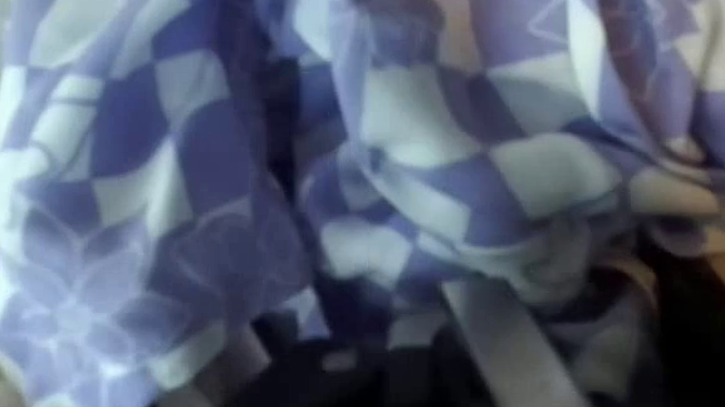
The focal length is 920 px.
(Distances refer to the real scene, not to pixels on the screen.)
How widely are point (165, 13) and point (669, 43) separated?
0.071m

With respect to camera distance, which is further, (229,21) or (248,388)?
(229,21)

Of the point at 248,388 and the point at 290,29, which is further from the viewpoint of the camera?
the point at 290,29

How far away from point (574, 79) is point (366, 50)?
3.0 centimetres

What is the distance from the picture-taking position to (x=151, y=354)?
131mm

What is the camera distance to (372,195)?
0.132 m

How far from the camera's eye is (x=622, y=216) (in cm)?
13.0

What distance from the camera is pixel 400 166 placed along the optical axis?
0.407ft

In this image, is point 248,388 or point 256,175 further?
point 256,175

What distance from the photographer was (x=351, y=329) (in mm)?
137

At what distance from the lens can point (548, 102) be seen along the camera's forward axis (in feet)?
0.424

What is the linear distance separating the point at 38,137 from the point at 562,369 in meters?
0.076

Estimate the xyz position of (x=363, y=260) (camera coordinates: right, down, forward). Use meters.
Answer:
(0.000, 0.008, 0.132)

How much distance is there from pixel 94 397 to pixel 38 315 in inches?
0.55

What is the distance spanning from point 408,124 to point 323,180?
0.71 inches

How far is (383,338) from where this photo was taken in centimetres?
13.6

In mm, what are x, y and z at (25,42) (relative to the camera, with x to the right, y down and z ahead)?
(-49, -24, 137)

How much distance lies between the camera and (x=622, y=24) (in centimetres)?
13.0

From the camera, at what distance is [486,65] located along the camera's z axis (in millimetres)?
131

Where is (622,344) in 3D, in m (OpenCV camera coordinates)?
(0.037, 0.020, 0.131)

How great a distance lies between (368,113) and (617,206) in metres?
0.037
